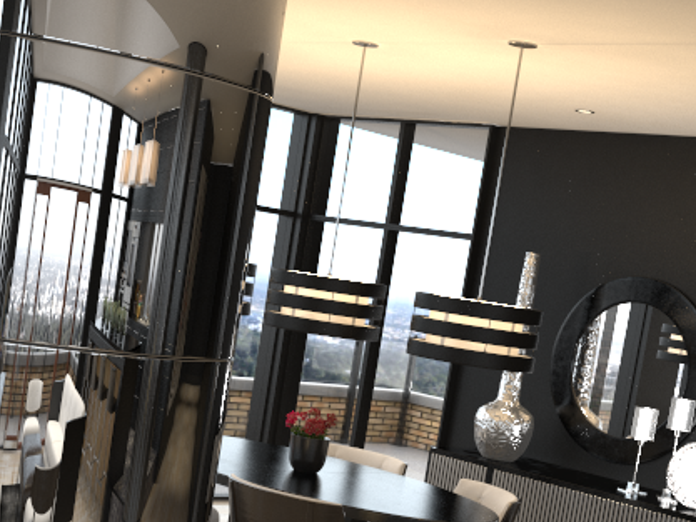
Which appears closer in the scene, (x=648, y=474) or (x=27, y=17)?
(x=27, y=17)

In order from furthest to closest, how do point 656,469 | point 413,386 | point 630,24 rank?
point 413,386 > point 656,469 > point 630,24

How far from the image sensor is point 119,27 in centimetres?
298

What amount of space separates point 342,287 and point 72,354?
3642 mm

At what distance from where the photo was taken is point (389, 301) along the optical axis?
32.2 ft

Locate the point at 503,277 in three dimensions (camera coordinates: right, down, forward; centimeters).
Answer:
(96, 11, 919)

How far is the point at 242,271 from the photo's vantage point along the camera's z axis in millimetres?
3345

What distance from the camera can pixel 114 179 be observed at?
300 centimetres

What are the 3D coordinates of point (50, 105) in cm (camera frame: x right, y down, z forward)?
(-58, -30, 293)

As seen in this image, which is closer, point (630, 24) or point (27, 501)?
point (27, 501)

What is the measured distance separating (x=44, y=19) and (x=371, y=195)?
281 inches

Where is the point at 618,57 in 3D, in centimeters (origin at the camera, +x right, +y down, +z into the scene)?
(110, -81, 620)

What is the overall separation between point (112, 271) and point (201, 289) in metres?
0.24

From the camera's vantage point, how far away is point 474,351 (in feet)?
19.5

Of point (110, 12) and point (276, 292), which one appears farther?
point (276, 292)

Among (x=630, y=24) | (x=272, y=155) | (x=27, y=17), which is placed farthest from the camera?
(x=272, y=155)

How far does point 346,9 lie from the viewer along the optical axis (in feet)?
19.8

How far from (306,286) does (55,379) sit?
3.65 m

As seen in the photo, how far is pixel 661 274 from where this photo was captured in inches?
331

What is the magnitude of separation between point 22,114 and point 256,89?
22.3 inches

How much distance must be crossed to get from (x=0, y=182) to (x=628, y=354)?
19.9ft

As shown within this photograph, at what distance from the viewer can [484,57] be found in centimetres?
673

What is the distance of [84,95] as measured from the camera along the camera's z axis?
9.70 feet
